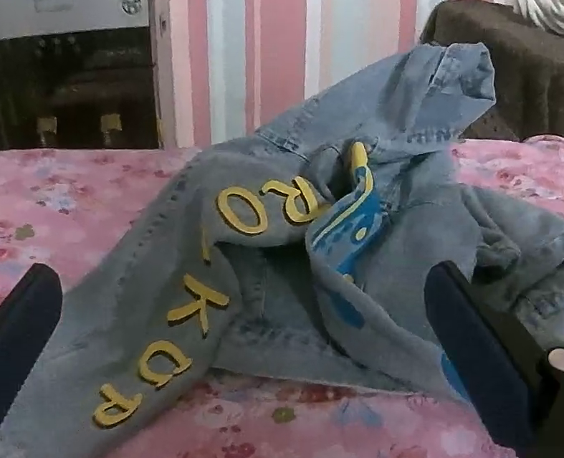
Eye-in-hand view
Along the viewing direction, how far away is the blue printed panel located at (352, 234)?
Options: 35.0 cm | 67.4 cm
35.0 cm
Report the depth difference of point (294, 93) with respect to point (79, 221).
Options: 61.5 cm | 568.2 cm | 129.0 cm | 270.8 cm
61.5 cm
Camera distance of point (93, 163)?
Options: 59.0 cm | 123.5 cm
59.0 cm
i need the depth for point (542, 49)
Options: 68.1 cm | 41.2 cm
68.1 cm
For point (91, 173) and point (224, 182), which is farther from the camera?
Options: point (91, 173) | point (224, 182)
point (91, 173)
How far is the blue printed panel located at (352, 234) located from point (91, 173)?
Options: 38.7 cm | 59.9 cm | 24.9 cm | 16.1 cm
38.7 cm
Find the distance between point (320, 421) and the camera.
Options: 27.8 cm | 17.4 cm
27.8 cm
